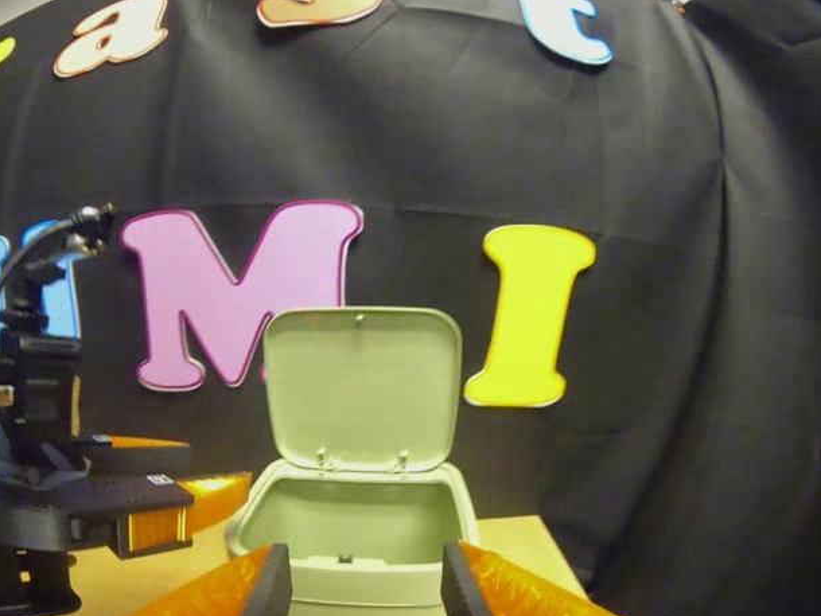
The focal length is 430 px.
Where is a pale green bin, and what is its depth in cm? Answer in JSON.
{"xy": [358, 495], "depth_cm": 47.1}
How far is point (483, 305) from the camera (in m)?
0.572
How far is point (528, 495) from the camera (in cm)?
70.8
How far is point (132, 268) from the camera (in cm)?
55.6
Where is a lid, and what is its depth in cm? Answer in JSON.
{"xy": [365, 367], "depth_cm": 42.4}
